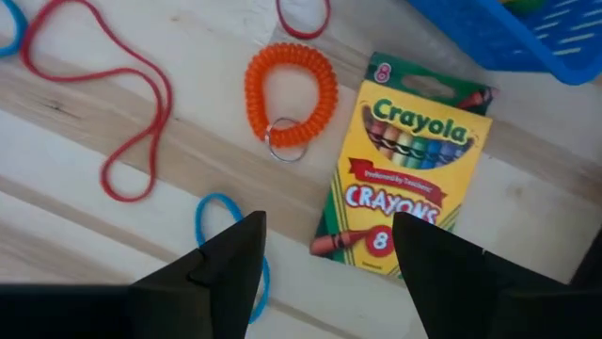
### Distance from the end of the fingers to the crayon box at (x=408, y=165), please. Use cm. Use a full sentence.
The distance from the fingertips to the crayon box at (x=408, y=165) is 7.3 cm.

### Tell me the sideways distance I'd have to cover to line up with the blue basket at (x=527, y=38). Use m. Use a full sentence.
The side-to-side move that centers the gripper on the blue basket at (x=527, y=38) is 0.071 m right.

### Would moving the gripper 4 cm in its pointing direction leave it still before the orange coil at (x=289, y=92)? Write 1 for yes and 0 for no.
1

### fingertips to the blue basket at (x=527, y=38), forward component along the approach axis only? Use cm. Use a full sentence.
Ignoring sideways offset, the blue basket at (x=527, y=38) is ahead of the fingertips along the gripper's pointing direction by 2.5 cm.

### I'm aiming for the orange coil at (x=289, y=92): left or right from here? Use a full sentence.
Horizontally, the orange coil at (x=289, y=92) is offset from the gripper to the left.

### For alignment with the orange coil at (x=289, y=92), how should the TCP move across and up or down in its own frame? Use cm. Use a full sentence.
In the tool frame, pointing the fingers straight at the orange coil at (x=289, y=92) calls for a shift of 1.8 cm left and 3.7 cm up.

